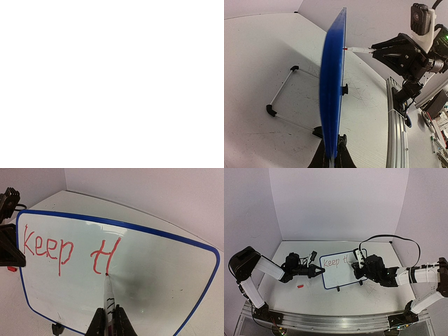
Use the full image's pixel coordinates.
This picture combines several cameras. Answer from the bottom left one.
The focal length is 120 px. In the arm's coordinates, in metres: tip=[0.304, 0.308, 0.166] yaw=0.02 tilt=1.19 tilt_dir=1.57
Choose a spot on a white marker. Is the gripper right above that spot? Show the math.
White marker: pixel (108, 292)
Spot straight below the gripper: (112, 312)
Offset right in the image ≈ -0.003 m
Offset up in the image ≈ 0.022 m
Image right, in the arm's axes = (cos(yaw), sin(yaw)) = (cos(0.02), sin(0.02)) = (1.000, 0.020)
Image up, in the arm's axes = (-sin(yaw), cos(yaw)) = (-0.020, 1.000)
Move = offset right · image right + offset up · image up = -0.003 · (1.000, 0.020) + 0.022 · (-0.020, 1.000) = (-0.003, 0.022) m
Target = tip + move = (0.304, 0.308) + (-0.003, 0.022) = (0.301, 0.330) m
Distance to move = √((-0.003)² + 0.022²) = 0.022 m
Lined up (within 0.02 m)? 0.022 ≥ 0.02, so no
